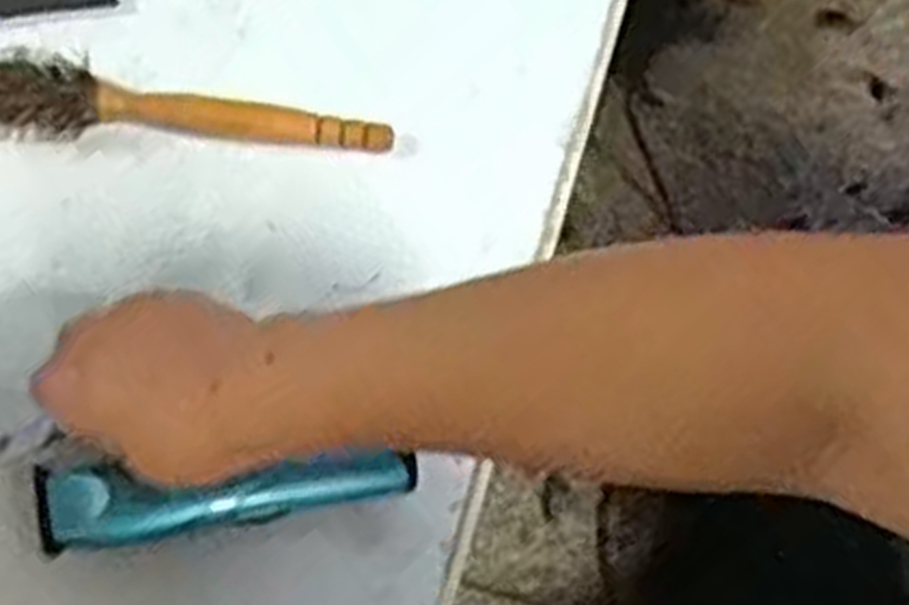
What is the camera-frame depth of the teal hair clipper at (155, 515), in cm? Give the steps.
Edges: (36, 511), (416, 476)
Physical size across the view ~ 15.5 cm
Size in pixels = sqrt((416 - 36)**2 + (511 - 476)**2) = 382 px
Focal length ~ 1360 px
Depth = focal length * physical size / size in pixels = 1360 * 15.5 / 382 = 55.2 cm
